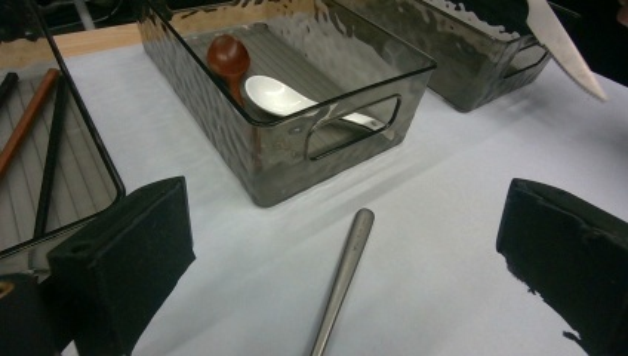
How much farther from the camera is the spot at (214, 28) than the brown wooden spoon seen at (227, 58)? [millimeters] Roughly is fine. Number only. 69
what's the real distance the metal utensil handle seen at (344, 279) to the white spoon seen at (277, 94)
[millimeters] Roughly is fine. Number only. 171
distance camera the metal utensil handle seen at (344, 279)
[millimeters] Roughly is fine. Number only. 194
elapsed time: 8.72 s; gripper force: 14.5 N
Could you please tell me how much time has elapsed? 8.72 s
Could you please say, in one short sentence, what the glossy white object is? It is a white spoon.
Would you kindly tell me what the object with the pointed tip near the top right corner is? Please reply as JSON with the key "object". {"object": "knife"}
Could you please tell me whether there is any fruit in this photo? No, there isn't any.
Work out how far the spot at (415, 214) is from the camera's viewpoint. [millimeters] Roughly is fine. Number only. 238
